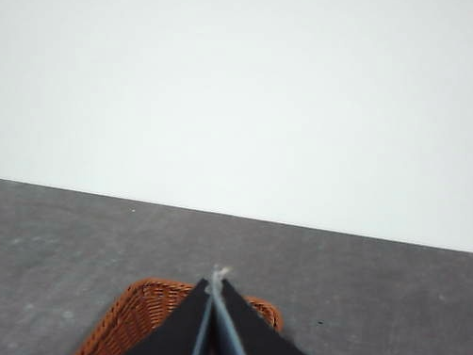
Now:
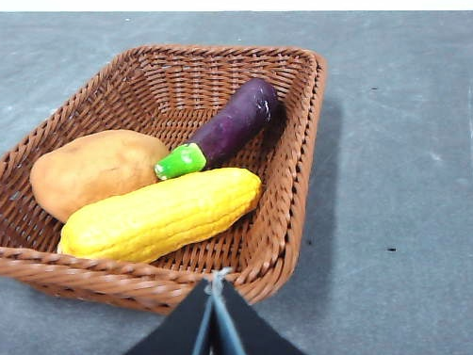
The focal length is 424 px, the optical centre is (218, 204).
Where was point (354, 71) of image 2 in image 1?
[307, 299]
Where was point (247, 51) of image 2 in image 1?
hidden
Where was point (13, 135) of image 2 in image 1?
[33, 338]
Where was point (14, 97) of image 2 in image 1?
[35, 293]
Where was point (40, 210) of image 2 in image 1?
out of view
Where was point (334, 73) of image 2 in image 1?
[291, 300]
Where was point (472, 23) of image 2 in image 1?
[402, 257]
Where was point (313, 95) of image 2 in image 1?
out of view
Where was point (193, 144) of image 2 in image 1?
out of view
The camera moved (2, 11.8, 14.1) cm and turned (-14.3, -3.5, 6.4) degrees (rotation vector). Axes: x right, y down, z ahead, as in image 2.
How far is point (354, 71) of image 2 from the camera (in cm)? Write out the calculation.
Match in image 1: (307, 299)
Lens distortion: small
Corrected for the turn = (307, 299) rotated by (14.3, 3.5, -6.4) degrees = (336, 181)
Disparity in y = 181 - 71 = 110 px
Pixels from centre = 181 - 204 = -23 px
Depth = (focal length · move down - pixels from centre · move ahead) / disparity = (424 · 11.8 - (-23) · 14.1) / 110 = (5003.2 - (-324.3)) / 110 = 5327.5 / 110 = 48.4 cm
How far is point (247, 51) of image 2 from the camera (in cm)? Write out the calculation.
Match in image 1: hidden, so can't triangulate
Estimated depth ≈ 38.6 cm
